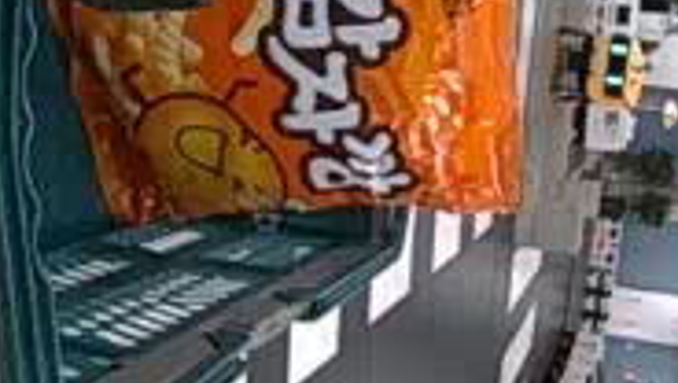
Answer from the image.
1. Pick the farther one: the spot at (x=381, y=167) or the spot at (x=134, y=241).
the spot at (x=134, y=241)
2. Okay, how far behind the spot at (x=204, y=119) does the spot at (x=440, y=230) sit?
378.0 cm
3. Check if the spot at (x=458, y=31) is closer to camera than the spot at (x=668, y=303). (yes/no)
yes
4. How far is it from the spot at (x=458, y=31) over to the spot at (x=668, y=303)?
1256.8 cm
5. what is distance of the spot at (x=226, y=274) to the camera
40.5 cm
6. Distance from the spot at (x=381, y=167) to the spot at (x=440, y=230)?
382.3 cm
